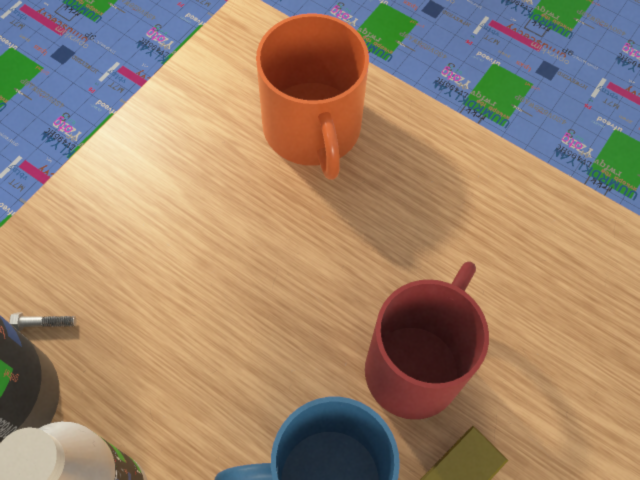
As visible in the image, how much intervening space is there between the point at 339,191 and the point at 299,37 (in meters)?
0.127

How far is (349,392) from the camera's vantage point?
0.528 meters

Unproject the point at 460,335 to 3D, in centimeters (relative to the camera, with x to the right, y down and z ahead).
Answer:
(9.7, 6.6, 50.4)

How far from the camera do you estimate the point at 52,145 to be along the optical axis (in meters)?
1.436

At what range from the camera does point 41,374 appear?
0.490 meters

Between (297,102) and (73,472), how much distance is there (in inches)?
11.47

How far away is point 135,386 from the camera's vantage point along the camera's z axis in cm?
52.7

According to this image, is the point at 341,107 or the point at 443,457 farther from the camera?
the point at 341,107

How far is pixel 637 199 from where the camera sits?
140.8 centimetres

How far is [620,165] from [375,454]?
1.141 meters

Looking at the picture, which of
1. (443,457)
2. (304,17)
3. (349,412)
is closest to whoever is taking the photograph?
(349,412)

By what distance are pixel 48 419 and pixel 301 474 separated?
18.1 centimetres

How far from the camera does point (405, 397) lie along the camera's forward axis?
1.541ft

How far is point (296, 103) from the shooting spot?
1.743 feet

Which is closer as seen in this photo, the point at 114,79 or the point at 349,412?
the point at 349,412

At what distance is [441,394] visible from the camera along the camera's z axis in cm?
45.2

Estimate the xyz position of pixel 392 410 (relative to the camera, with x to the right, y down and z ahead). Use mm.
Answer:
(51, 120, 513)

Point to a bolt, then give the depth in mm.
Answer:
(40, 321), 536 mm
